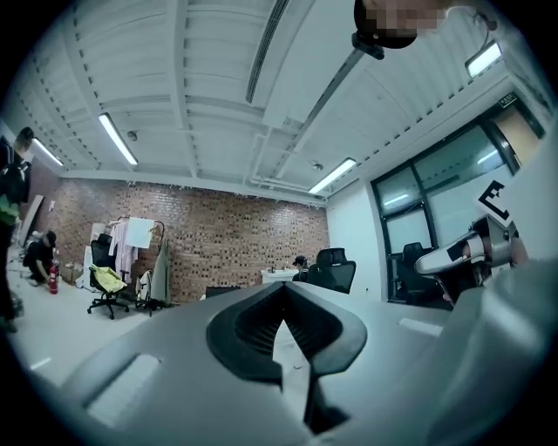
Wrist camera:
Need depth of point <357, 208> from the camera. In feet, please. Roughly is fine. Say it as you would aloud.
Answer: nine feet
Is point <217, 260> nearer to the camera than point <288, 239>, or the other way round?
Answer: point <217, 260>
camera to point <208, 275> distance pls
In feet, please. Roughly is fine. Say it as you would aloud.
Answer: seven feet
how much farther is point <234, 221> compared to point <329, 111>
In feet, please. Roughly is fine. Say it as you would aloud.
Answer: four feet
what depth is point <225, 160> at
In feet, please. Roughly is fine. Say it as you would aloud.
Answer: eight feet
